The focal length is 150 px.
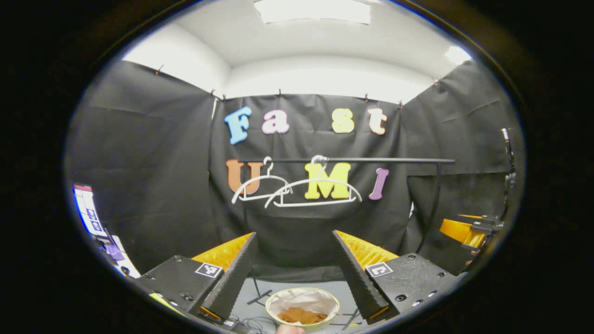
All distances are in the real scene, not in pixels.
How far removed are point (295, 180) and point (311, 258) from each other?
0.750 metres

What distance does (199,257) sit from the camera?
7.5 centimetres

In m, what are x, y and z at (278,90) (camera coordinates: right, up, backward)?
(-0.152, 0.721, -1.035)

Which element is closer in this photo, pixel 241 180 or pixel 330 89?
pixel 241 180

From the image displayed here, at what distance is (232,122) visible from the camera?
3.382 ft

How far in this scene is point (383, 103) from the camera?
3.028 feet

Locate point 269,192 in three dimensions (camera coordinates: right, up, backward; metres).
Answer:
(-0.191, -0.189, -0.996)

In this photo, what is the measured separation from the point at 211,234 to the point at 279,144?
99.7 centimetres

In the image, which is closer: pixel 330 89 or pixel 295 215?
pixel 295 215

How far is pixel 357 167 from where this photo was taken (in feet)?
3.134

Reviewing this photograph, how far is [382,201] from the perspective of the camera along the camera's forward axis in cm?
94.2

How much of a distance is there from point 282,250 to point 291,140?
38.07 inches

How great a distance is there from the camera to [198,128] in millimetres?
908

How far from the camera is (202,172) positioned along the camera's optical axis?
3.140 ft

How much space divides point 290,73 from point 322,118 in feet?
3.400

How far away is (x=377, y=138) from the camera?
3.074ft

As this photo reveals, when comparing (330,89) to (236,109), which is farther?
(330,89)

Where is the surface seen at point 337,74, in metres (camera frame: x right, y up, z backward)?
(0.479, 1.267, -1.364)

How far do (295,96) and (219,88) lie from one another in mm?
1192

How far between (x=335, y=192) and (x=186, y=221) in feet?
3.594

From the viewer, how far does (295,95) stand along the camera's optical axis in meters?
1.019
